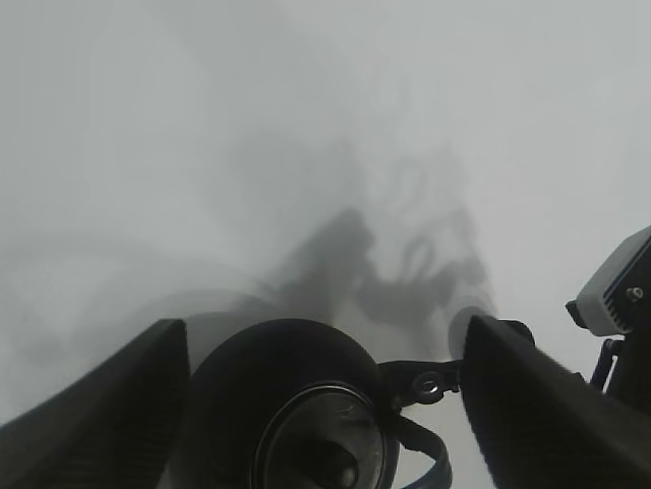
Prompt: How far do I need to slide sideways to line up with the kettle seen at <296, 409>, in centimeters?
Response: 1.2 left

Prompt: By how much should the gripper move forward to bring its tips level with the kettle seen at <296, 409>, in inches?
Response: 4.1

